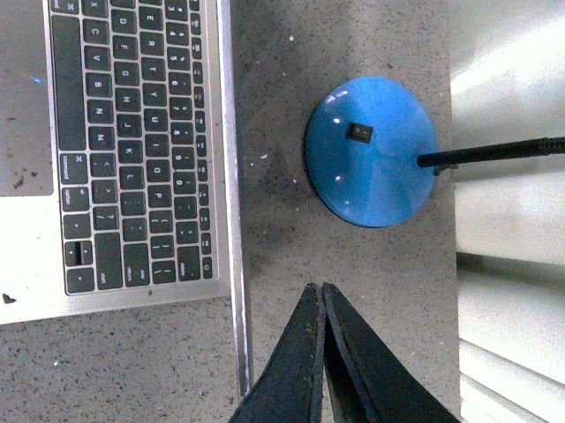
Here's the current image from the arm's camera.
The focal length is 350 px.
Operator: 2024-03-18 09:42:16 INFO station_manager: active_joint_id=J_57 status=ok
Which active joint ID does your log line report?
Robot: The log line reports the active joint ID as J_57.
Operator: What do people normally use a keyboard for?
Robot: Typing on a computer.
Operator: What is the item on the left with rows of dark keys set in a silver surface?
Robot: A keyboard.
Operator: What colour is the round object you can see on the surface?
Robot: The round object is blue.
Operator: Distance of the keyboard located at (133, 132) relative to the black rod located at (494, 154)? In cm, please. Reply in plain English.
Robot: The direct distance between the black rod located at (494, 154) and the keyboard located at (133, 132) works out to 25.9 cm.
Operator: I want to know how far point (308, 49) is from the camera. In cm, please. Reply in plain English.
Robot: The camera sees point (308, 49) at a depth of 31.3 cm.
